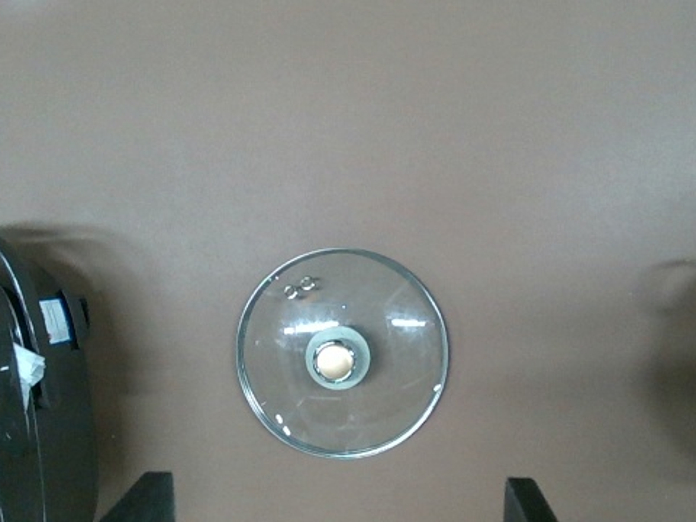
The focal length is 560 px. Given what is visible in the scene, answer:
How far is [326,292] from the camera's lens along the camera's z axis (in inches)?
25.34

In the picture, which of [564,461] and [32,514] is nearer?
[32,514]

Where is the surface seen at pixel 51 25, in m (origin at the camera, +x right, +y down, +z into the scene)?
(-0.339, -0.269, 0.675)

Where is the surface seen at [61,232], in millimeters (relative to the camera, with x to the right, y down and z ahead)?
(-332, -32, 671)

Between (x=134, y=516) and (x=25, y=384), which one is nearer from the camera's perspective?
(x=134, y=516)

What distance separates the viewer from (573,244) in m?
0.623

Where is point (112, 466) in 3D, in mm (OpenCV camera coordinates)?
(-279, 244, 663)

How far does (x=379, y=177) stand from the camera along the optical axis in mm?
642

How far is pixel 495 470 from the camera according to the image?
24.62 inches

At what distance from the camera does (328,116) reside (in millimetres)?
647

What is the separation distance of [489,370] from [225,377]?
30.5cm

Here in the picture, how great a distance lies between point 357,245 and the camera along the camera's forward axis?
0.643 metres

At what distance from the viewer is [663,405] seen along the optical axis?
0.611m

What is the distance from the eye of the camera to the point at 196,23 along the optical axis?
0.661m

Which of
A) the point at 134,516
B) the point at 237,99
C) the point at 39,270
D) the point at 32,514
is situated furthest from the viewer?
the point at 237,99

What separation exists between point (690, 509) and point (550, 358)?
0.787 ft

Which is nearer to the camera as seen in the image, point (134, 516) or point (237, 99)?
point (134, 516)

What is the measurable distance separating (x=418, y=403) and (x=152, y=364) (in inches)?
12.29

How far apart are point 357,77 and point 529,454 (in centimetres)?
47.2

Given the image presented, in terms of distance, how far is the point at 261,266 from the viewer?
2.137 feet

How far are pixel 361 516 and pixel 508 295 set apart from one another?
30.9cm

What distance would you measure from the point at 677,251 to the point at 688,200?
0.058 m

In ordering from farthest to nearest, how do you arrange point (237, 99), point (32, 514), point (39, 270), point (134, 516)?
point (237, 99) → point (39, 270) → point (32, 514) → point (134, 516)
